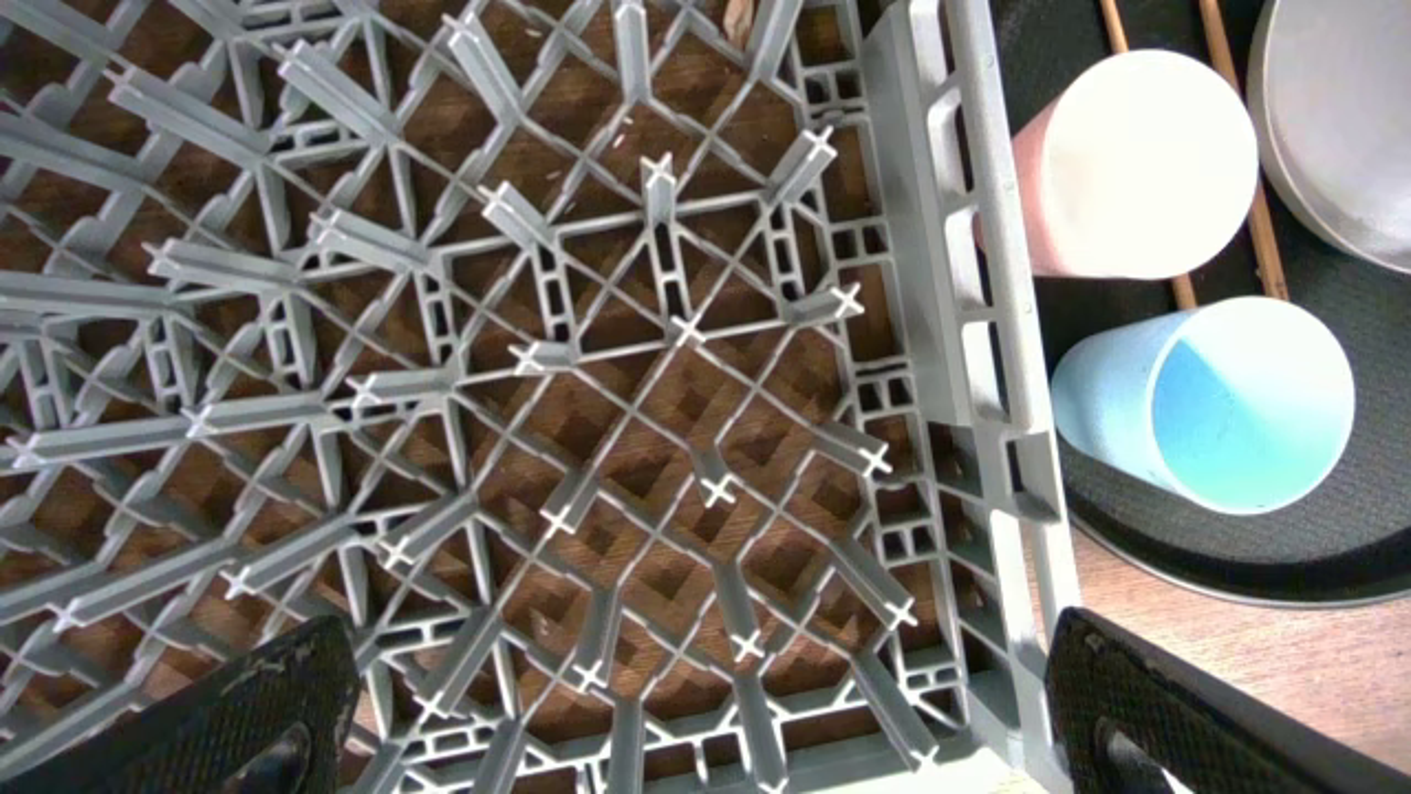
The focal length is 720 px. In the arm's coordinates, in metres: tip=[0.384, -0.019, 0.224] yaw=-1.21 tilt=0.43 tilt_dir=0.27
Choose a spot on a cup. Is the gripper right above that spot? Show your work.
Cup: at (1202, 395)
Where the gripper would land: (682, 460)
Gap right in the picture ≈ 0.217 m
Gap up in the picture ≈ 0.032 m
Picture right, in the arm's axes = (cos(yaw), sin(yaw)) = (cos(-1.21), sin(-1.21)) = (0.353, -0.936)
Picture up, in the arm's axes = (-sin(yaw), cos(yaw)) = (0.936, 0.353)
Move = gap right * picture right + gap up * picture up = 0.217 * (0.353, -0.936) + 0.032 * (0.936, 0.353) = (0.107, -0.192) m
Goal = tip + move = (0.384, -0.019) + (0.107, -0.192) = (0.491, -0.211) m
Distance to move = sqrt(0.107^2 + (-0.192)^2) = 0.220 m
Lined up (within 0.02 m)? 0.220 >= 0.02, so no
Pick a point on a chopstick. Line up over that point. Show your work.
Chopstick: at (1218, 43)
Where the gripper would land: (682, 460)
Gap right in the picture ≈ 0.242 m
Gap up in the picture ≈ 0.193 m
Picture right, in the arm's axes = (cos(yaw), sin(yaw)) = (cos(-1.21), sin(-1.21)) = (0.353, -0.936)
Picture up, in the arm's axes = (-sin(yaw), cos(yaw)) = (0.936, 0.353)
Move = gap right * picture right + gap up * picture up = 0.242 * (0.353, -0.936) + 0.193 * (0.936, 0.353) = (0.266, -0.158) m
Goal = tip + move = (0.384, -0.019) + (0.266, -0.158) = (0.650, -0.177) m
Distance to move = sqrt(0.266^2 + (-0.158)^2) = 0.309 m
Lined up before moving (within 0.02 m)? 0.309 >= 0.02, so no
